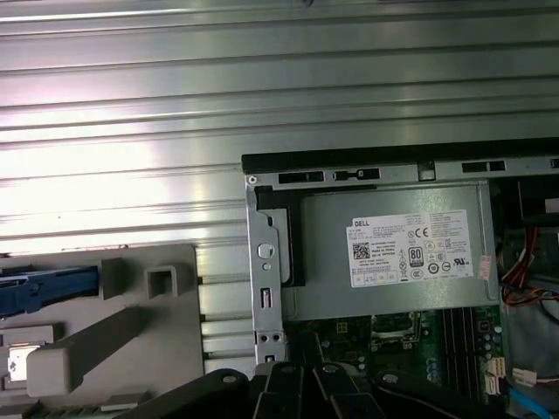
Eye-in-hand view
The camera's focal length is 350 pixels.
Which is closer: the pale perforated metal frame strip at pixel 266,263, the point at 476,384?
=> The pale perforated metal frame strip at pixel 266,263
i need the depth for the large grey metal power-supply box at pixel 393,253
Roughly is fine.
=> Approximately 21 cm
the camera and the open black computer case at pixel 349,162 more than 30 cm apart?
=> Nope
